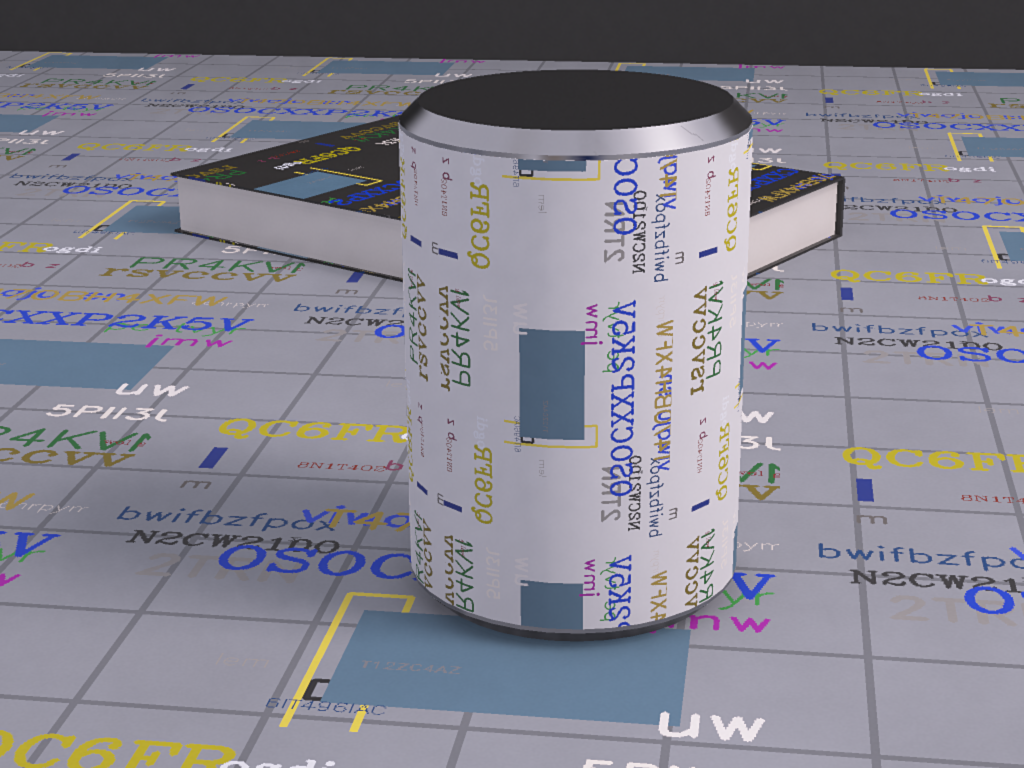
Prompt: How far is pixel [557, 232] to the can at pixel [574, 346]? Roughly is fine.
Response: 2 cm

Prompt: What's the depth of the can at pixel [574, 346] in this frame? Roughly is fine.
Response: 36 cm

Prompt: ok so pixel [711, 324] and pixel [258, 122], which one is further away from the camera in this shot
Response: pixel [258, 122]

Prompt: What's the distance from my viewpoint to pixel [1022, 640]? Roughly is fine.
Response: 39 cm

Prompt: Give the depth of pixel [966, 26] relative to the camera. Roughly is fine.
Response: 102 cm

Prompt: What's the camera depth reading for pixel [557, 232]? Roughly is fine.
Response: 36 cm

